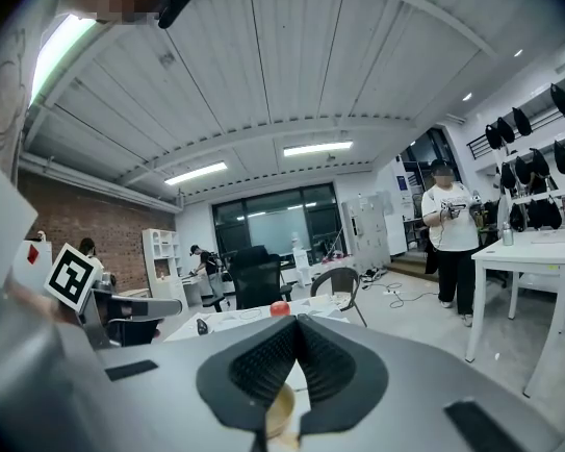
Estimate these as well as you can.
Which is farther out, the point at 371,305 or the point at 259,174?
the point at 259,174
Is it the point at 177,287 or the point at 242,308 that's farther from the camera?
the point at 177,287
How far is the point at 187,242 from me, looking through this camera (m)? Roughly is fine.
4.0 metres
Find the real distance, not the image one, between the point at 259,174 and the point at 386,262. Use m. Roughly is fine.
3.9 metres
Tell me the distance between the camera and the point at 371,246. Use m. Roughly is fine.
3.4 metres
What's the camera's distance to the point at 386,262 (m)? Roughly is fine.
3.3 metres
